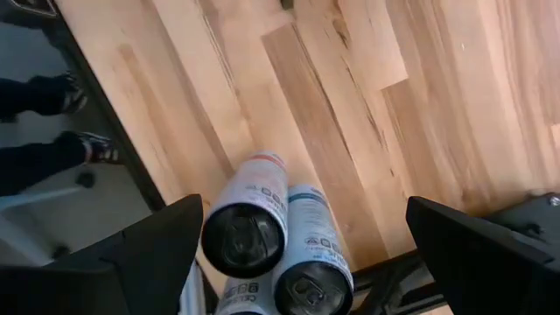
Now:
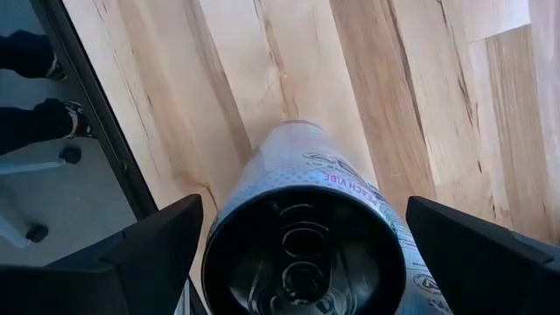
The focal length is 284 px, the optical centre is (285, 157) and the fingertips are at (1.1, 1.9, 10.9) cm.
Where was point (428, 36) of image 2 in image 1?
[344, 93]
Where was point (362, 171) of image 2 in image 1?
[312, 183]
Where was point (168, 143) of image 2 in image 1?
[178, 175]
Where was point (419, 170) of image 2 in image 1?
[351, 178]
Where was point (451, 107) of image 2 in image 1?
[366, 135]
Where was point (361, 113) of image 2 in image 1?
[306, 144]
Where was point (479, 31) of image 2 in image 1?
[377, 85]
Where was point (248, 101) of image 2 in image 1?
[230, 143]
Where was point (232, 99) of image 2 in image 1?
[219, 144]
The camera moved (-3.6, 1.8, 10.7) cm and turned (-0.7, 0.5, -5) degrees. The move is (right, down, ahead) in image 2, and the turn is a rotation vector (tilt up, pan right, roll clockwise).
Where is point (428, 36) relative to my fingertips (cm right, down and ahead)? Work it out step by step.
Same point in image 1: (344, 93)
Lens distortion: small
Corrected for the turn = (344, 93) rotated by (0.7, -0.5, 5) degrees = (347, 95)
Shift in x = 347 − 428 = -81 px
Pixels from centre = 347 − 285 = 62 px
Depth = (focal length × move right − pixels from centre × move ahead) / shift = (284 × (-3.6) − 62 × 10.7) / (-81) = (-1022.4 − 663.4) / (-81) = -1685.8 / (-81) = 20.8 cm
Right of the camera = (x − centre x) × depth / focal length = (428 − 285) × 20.8 / 284 = 10.5 cm
Down from the camera = (y − centre y) × depth / focal length = (36 − 157) × 20.8 / 284 = -8.9 cm
Offset = (right, down, depth) − fingertips = (10.5, -8.9, 20.8) − (1.1, 1.9, 10.9) = (9.4, -10.8, 9.9) cm
Would the fingertips close on that exact spot? no
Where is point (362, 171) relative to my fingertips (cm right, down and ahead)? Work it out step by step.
Same point in image 1: (312, 183)
Lens distortion: small
Corrected for the turn = (312, 183) rotated by (0.7, -0.5, 5) degrees = (307, 182)
Shift in x = 307 − 362 = -55 px
Pixels from centre = 307 − 285 = 22 px
Depth = (focal length × move right − pixels from centre × move ahead) / shift = (284 × (-3.6) − 22 × 10.7) / (-55) = (-1022.4 − 235.4) / (-55) = -1257.8 / (-55) = 22.9 cm
Right of the camera = (x − centre x) × depth / focal length = (362 − 285) × 22.9 / 284 = 6.2 cm
Down from the camera = (y − centre y) × depth / focal length = (171 − 157) × 22.9 / 284 = 1.1 cm
Offset = (right, down, depth) − fingertips = (6.2, 1.1, 22.9) − (1.1, 1.9, 10.9) = (5.1, -0.8, 12.0) cm
Would the fingertips close on that exact spot? no
